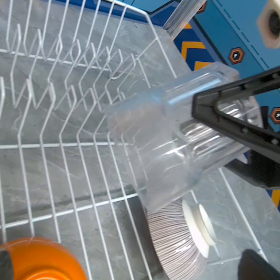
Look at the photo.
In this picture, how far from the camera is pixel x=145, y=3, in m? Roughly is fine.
0.67 m from the camera.
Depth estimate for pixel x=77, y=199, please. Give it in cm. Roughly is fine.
31 cm or so.
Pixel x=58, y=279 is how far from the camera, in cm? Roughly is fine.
18 cm, roughly.
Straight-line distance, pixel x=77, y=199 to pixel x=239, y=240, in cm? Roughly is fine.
About 33 cm apart.
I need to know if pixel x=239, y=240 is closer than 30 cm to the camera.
Nope.
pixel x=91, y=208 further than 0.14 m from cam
Yep.
